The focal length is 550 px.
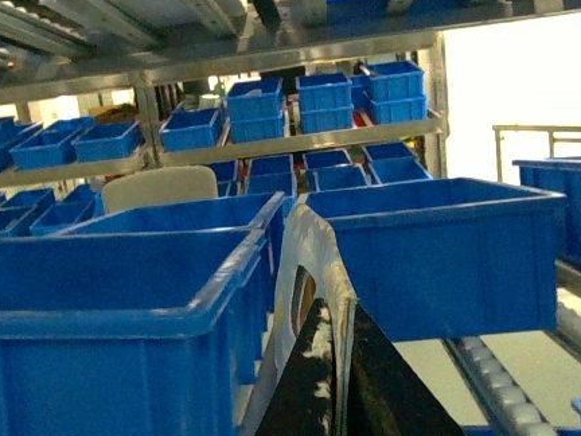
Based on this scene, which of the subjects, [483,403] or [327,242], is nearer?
[327,242]

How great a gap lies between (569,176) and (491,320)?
0.30 m

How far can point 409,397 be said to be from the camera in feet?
0.24

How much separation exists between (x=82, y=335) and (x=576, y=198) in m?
0.76

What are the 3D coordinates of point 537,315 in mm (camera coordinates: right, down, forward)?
(321, 127, 712)

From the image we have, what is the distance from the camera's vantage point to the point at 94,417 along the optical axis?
1.189 ft

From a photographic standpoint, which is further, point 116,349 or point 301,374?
point 116,349

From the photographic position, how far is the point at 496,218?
683 millimetres

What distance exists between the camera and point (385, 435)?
0.235 feet

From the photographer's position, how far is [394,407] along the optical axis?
71 mm

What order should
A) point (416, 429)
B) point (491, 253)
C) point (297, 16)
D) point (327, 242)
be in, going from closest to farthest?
point (416, 429) → point (327, 242) → point (491, 253) → point (297, 16)

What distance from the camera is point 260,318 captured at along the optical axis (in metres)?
0.61

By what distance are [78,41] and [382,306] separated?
2.262ft

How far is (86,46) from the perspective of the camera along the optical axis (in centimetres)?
97.7

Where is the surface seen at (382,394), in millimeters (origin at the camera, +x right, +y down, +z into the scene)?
(12, 24, 73)

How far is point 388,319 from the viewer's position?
0.70 m

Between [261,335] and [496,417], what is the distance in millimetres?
260

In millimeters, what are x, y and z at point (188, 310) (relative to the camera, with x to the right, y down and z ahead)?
(-66, 60, 357)

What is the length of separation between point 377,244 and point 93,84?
28.47 inches

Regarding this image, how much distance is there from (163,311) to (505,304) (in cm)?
50.4

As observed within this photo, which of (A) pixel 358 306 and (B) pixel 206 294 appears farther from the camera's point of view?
(B) pixel 206 294

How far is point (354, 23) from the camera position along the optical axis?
98.0 cm

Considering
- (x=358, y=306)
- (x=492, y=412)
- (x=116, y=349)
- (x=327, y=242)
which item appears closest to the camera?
(x=358, y=306)
